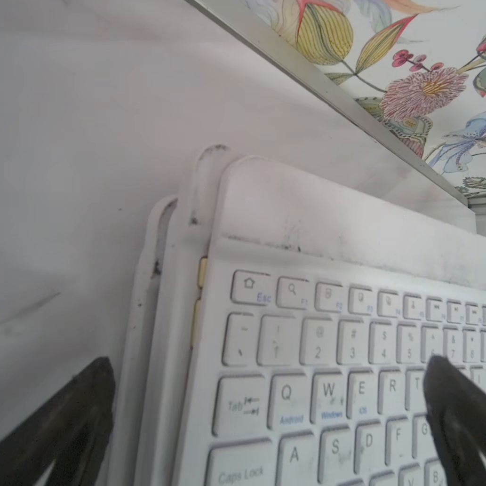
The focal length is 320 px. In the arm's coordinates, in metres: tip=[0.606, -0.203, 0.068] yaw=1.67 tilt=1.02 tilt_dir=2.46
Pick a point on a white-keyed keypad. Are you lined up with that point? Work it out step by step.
White-keyed keypad: at (330, 346)
Spot straight below the gripper: (247, 367)
Error right in the image ≈ 0.036 m
Error up in the image ≈ 0.001 m
Image right, in the arm's axes = (cos(yaw), sin(yaw)) = (cos(1.67), sin(1.67)) = (-0.099, 0.995)
Image up, in the arm's axes = (-sin(yaw), cos(yaw)) = (-0.995, -0.099)
Move = error right · image right + error up · image up = 0.036 · (-0.099, 0.995) + 0.001 · (-0.995, -0.099) = (-0.005, 0.036) m
Target = tip + move = (0.606, -0.203) + (-0.005, 0.036) = (0.601, -0.167) m
Distance to move = √((-0.005)² + 0.036²) = 0.036 m
Lined up (within 0.02 m)? 0.036 ≥ 0.02, so no
